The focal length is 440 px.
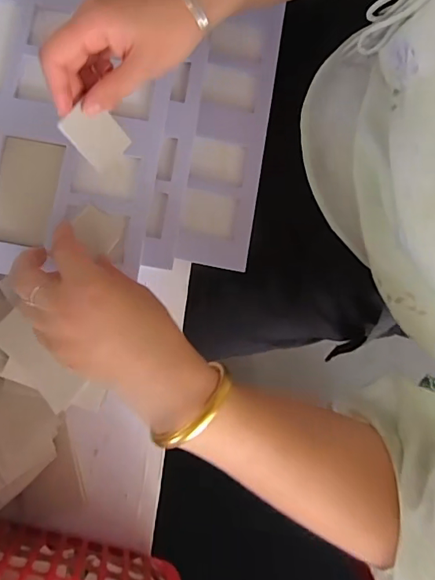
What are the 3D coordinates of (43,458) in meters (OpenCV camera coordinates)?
(-0.155, 0.139, 0.416)

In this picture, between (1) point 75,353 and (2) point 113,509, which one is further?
(2) point 113,509

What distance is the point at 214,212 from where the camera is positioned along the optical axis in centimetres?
39.7

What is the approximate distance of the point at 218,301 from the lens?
1.621 feet

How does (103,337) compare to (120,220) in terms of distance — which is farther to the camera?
(120,220)

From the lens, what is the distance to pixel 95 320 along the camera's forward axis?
0.277m

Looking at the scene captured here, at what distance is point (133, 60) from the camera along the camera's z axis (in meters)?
0.253

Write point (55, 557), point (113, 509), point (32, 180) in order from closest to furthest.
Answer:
1. point (32, 180)
2. point (55, 557)
3. point (113, 509)

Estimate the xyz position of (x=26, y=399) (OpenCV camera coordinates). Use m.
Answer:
(-0.172, 0.091, 0.407)

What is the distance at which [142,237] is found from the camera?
36.6 cm

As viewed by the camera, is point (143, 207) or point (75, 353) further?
point (143, 207)

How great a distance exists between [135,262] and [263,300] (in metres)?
0.182

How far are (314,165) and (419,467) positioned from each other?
0.236m

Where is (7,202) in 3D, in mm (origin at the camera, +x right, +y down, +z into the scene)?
(-178, -74, 344)

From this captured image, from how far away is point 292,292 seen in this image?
49.8 centimetres

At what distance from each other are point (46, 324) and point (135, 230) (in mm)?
113

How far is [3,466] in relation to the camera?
0.397m

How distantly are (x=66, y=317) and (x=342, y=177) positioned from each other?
26.4 cm

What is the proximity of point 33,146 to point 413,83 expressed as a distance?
0.947 ft

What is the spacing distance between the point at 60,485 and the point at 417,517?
288mm

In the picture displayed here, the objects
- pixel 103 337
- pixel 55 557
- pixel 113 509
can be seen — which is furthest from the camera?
pixel 113 509

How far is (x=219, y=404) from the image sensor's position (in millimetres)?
287

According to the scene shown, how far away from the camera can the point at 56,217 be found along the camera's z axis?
13.31 inches
